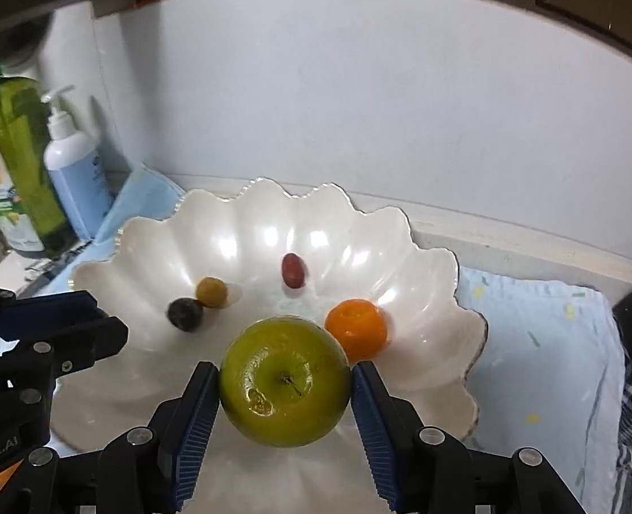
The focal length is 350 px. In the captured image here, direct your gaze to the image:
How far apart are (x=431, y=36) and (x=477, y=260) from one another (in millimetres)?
199

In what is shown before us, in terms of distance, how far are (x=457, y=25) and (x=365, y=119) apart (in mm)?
109

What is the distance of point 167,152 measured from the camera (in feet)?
1.080

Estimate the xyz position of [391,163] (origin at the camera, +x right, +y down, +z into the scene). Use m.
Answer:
(0.065, -0.079, 0.286)

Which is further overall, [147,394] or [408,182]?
[408,182]

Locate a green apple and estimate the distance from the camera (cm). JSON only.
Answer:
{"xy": [286, 389], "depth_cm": 10.2}

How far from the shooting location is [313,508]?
0.452 ft

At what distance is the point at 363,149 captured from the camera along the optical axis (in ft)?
0.933

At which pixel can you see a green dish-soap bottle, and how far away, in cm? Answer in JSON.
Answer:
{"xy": [8, 156], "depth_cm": 24.2}

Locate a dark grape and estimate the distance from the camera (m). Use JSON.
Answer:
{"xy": [185, 314], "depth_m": 0.246}

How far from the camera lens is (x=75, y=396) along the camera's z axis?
16.2 cm

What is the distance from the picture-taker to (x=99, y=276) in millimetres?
232

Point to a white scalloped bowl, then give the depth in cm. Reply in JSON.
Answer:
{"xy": [422, 276], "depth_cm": 24.5}

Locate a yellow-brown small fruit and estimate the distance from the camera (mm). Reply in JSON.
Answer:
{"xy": [212, 291], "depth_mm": 263}

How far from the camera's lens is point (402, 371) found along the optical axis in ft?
0.712

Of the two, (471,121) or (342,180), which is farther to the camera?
(342,180)

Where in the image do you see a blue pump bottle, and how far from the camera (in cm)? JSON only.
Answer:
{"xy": [76, 179], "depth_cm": 29.2}

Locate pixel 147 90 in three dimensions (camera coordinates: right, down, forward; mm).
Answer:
(-159, -164, 284)

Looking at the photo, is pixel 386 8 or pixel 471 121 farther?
pixel 471 121

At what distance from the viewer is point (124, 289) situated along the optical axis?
24.8cm

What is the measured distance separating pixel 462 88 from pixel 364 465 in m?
0.262

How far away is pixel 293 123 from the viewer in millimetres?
283
